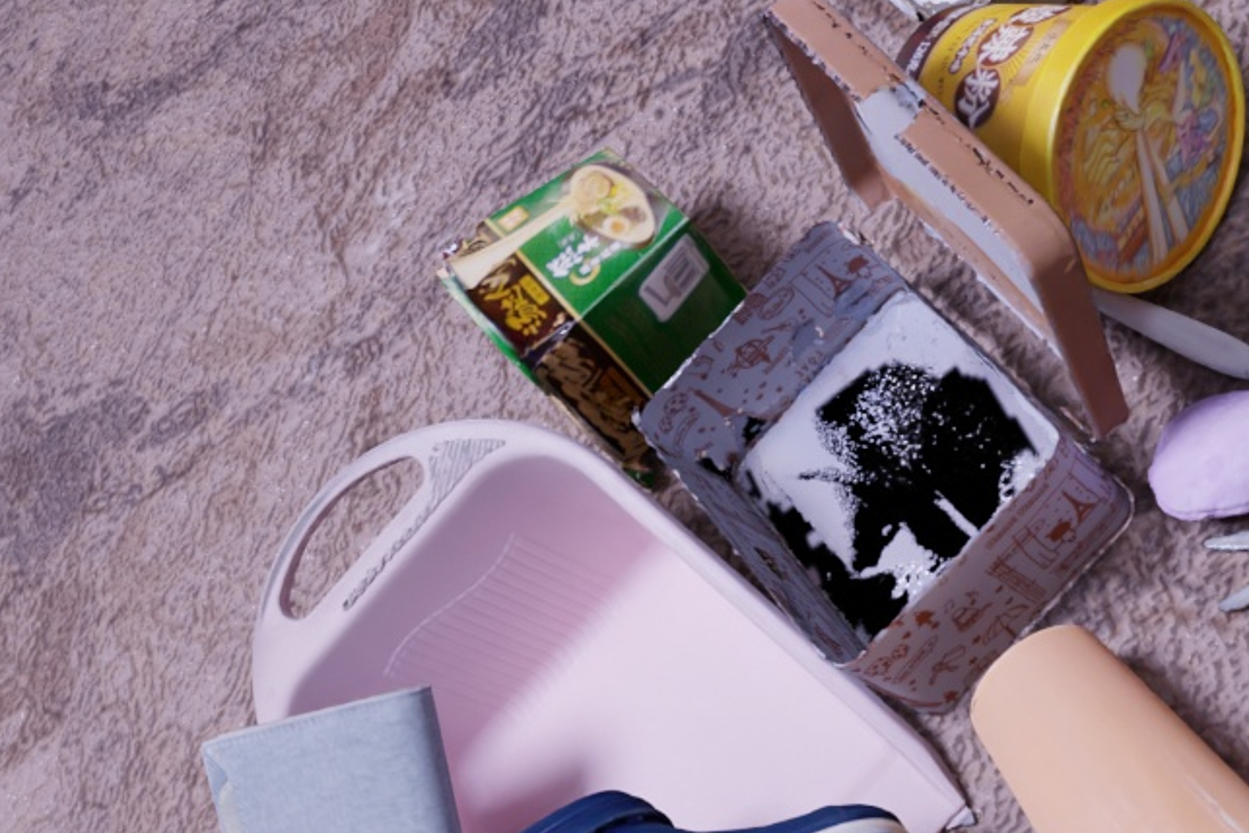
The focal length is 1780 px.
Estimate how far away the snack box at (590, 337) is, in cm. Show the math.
Edges: (441, 263), (660, 466)
Physical size ≈ 14.2 cm
Apparent size = √((660 − 441)² + (466 − 263)²) = 299 px
Distance from the camera = focal length × physical size / apparent size = 1780 × 14.2 / 299 = 84.5 cm
